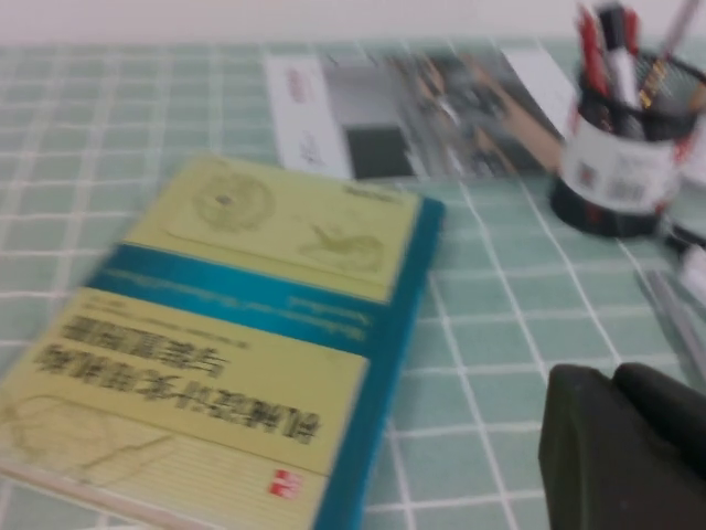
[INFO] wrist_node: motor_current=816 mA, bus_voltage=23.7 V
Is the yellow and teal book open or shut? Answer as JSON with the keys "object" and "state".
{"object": "book", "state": "shut"}
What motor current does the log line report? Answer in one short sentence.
The log line reports a motor current of 816 mA.
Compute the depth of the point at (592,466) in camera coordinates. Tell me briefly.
From where the picture was taken, the point at (592,466) is about 8.3 centimeters away.
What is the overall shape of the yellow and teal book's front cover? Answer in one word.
Rectangle
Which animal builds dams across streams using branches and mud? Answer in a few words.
The beaver
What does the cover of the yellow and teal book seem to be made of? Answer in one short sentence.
It seems to be made of paper or card.
